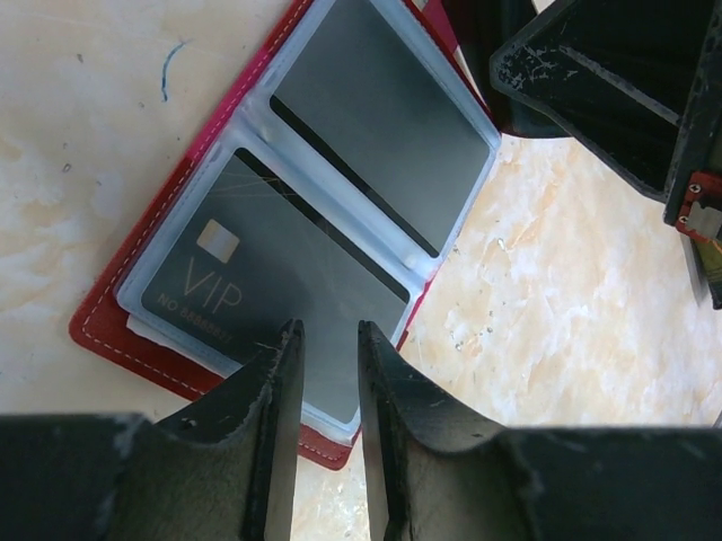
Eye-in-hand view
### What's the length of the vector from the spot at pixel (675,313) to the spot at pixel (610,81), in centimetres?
26.5 cm or so.

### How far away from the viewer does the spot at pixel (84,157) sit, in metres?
It's roughly 0.123 m from the lens.

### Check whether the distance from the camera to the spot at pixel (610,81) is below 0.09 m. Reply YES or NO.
NO

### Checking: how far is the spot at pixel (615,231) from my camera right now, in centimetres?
28.9 cm or so.

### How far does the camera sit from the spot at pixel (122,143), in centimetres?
That's 12.8 cm.

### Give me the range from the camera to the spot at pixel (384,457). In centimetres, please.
Close to 9.5 cm.

